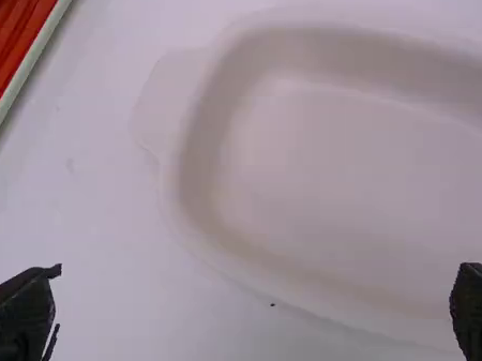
Say whether the arm needs to shift left or right to align with the white dish at pixel 343,160. Answer in a sentence. Answer: I'd say right.
If we only count the gripper's forward direction, how far is the white dish at pixel 343,160 from the fingertips? Tell me briefly. Answer: Approximately 13.5 cm.
